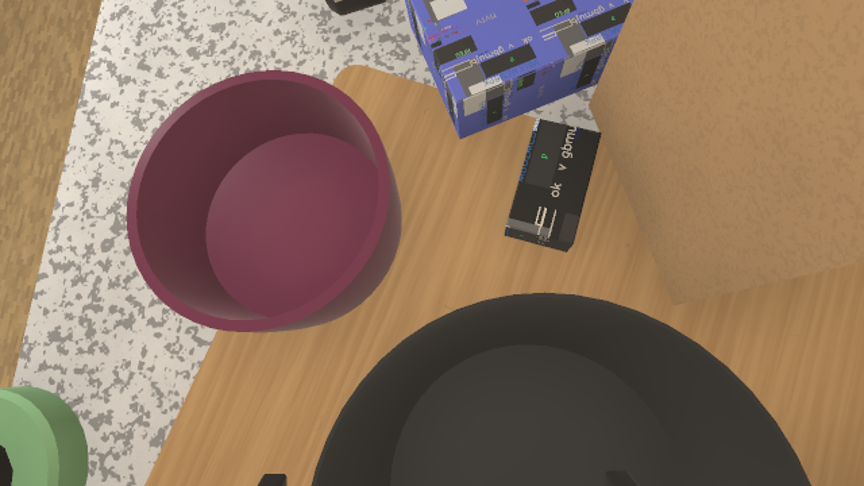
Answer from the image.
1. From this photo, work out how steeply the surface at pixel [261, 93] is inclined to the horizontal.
88°
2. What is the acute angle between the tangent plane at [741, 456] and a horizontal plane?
77°
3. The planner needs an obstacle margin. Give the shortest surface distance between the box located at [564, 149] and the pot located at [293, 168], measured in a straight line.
5.3 cm
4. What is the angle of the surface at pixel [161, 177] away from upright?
2°
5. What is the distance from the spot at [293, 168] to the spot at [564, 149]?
14.8 cm
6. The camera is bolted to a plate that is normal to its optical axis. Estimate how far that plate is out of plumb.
76°
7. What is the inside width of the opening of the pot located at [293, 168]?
11.3 cm
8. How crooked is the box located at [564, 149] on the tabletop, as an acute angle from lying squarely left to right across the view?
73°
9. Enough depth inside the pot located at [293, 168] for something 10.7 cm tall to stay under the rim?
no
